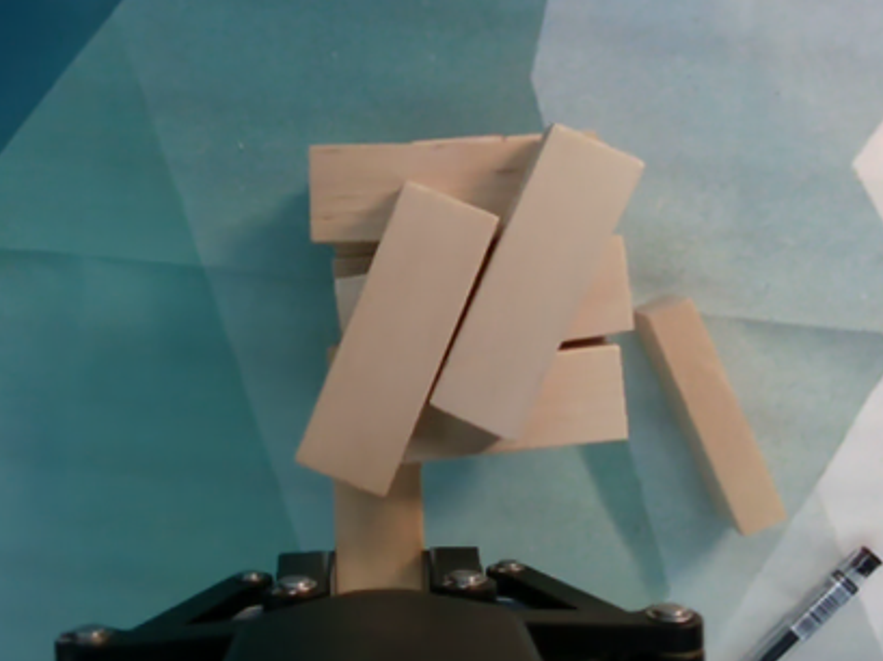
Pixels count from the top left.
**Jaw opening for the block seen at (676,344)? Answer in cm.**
1.8

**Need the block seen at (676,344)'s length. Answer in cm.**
7.8

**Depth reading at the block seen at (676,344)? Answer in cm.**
30.3

